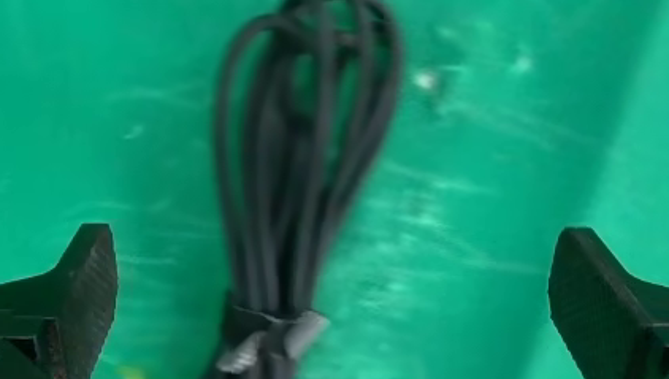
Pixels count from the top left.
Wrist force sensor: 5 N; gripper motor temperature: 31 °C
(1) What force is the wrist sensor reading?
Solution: 5 N
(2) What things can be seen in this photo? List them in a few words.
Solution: bundled black cable, green surface, two dark gripper fingers
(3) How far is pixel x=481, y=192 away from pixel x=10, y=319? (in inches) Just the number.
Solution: 5.3
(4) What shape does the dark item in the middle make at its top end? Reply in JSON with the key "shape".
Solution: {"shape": "rounded loops"}
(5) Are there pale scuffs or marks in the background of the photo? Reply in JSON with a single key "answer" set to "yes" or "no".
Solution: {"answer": "yes"}
